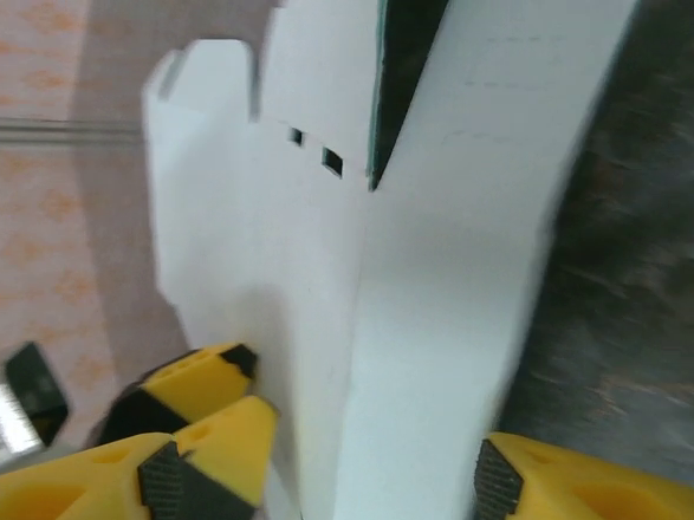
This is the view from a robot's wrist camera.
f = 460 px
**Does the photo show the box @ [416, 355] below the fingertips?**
No

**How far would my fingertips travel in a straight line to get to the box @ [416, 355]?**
About 2.5 inches

